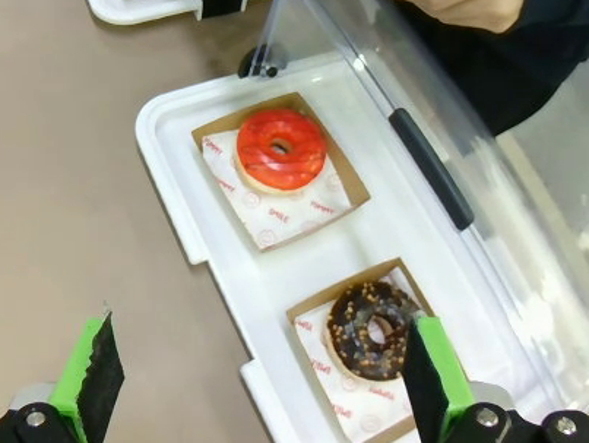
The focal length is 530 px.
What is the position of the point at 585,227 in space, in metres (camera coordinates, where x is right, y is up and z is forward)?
(1.087, -0.038, 1.778)

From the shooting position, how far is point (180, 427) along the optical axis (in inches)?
16.76

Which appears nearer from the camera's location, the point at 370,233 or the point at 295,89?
the point at 370,233

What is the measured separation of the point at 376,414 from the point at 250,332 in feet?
0.450

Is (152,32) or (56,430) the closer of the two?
(56,430)

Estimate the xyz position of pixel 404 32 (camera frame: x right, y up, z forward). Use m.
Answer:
(0.096, 0.160, 0.429)

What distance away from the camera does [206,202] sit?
1.640ft

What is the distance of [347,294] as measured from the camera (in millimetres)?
472

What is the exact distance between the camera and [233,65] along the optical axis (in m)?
0.586

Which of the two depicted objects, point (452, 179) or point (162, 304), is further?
point (162, 304)

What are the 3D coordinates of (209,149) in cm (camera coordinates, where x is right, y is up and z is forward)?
(-8.3, 7.0, 51.3)

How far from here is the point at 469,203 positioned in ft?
1.156

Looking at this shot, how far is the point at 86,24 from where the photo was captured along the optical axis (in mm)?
565

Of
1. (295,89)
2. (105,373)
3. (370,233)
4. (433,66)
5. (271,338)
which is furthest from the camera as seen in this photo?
(295,89)

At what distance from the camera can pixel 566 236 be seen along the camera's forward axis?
172.1 cm

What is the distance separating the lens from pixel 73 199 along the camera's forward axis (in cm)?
48.2

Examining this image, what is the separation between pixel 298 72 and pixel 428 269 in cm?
25.6

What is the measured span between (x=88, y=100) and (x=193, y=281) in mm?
229

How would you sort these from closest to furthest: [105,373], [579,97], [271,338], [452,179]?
[105,373] < [452,179] < [271,338] < [579,97]

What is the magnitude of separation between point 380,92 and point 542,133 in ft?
5.968

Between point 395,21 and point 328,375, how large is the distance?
1.040 ft

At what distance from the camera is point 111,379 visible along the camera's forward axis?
0.419 ft
